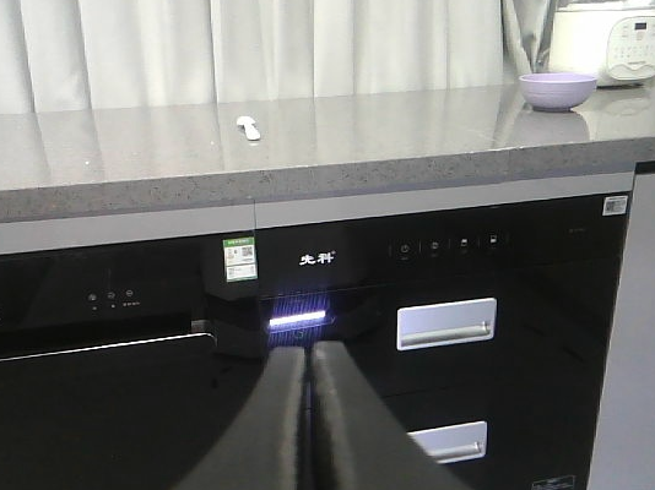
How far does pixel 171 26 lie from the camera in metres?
1.313

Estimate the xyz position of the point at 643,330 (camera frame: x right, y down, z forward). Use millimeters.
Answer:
(536, 145, 1076)

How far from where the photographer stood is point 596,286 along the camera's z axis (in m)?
1.023

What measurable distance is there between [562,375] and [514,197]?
1.158ft

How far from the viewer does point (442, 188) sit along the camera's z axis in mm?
892

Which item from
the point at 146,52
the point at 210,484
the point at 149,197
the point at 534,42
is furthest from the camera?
the point at 534,42

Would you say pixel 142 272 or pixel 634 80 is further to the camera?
pixel 634 80

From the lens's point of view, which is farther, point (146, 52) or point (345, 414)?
point (146, 52)

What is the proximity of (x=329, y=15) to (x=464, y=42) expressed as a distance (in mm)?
342

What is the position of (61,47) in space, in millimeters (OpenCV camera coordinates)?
(-566, -423, 1288)

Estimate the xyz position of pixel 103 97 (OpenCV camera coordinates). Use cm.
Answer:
(-49.5, -32.8, 133.9)

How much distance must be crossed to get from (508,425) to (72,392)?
0.723 m

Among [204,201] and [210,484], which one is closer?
[210,484]

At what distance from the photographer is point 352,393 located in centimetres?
9.8

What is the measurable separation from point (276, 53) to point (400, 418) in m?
0.836

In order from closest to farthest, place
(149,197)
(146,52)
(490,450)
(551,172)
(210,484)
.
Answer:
(210,484) → (149,197) → (551,172) → (490,450) → (146,52)

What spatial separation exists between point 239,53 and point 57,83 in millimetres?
402

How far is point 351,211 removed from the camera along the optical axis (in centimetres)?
87.8

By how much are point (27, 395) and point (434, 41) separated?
1.144 m

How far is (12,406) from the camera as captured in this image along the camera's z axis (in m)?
0.862

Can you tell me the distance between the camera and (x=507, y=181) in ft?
2.994

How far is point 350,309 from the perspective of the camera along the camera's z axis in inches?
36.99

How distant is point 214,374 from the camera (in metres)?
0.924
